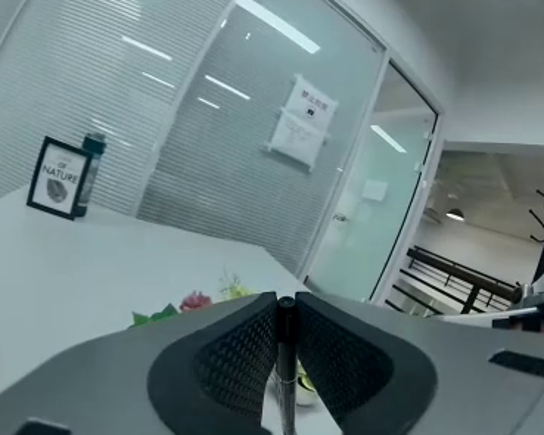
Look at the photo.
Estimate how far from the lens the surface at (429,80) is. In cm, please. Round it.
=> 151
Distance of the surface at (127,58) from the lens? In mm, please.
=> 804
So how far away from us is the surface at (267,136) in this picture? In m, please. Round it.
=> 1.17
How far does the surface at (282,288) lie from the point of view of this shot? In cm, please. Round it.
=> 75
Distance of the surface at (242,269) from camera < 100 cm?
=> yes
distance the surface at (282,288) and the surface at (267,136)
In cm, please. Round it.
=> 81
